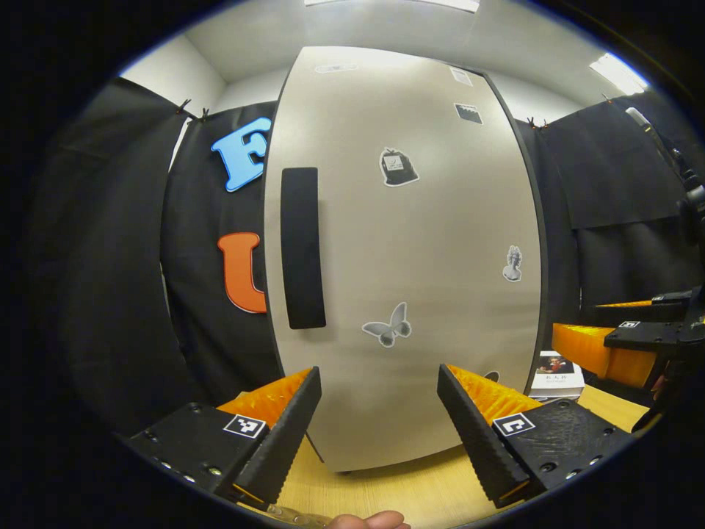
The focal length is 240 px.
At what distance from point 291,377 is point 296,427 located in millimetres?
48

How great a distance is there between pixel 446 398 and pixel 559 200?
34.49 inches

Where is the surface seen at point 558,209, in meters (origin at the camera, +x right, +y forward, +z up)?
(0.699, 0.557, 0.226)

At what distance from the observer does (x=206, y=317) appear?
67.4 cm

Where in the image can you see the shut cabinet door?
(430, 220)

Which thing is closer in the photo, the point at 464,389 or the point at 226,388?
the point at 464,389

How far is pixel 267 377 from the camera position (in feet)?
2.197

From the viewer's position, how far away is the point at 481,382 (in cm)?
10.7

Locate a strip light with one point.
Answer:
[618, 72]

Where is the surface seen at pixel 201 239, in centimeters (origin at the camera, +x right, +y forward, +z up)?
(-52.5, 68.7, 9.5)

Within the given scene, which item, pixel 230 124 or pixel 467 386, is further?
pixel 230 124

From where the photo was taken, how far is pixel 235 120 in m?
0.717

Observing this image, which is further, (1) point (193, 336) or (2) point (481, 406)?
(1) point (193, 336)

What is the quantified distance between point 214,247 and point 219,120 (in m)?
0.650

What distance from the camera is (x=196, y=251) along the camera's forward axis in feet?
2.231

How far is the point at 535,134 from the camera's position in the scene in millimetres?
631

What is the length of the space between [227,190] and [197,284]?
377mm

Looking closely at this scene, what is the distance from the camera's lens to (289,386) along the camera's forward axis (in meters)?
0.123

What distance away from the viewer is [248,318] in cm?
67.4
